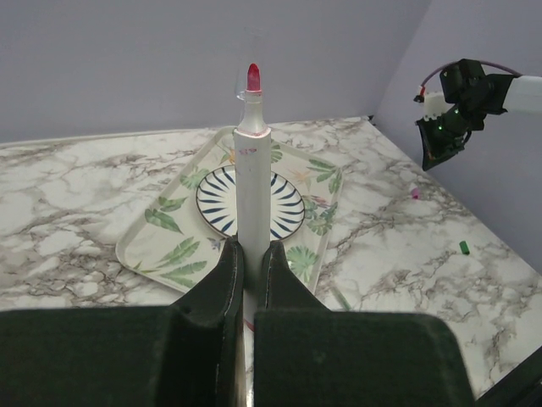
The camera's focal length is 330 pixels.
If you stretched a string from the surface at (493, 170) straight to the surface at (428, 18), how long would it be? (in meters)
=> Going straight from the surface at (493, 170) to the surface at (428, 18) covers 0.423 meters.
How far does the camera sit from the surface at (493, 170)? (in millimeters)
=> From where the picture was taken, the surface at (493, 170) is about 784 millimeters away.
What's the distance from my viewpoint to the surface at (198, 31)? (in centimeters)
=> The range from the camera to the surface at (198, 31) is 63.4 centimeters.
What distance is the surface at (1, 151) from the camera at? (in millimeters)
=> The camera sees the surface at (1, 151) at a depth of 592 millimeters.
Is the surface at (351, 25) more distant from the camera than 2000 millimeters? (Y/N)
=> N
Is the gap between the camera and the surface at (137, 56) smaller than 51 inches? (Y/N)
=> Y
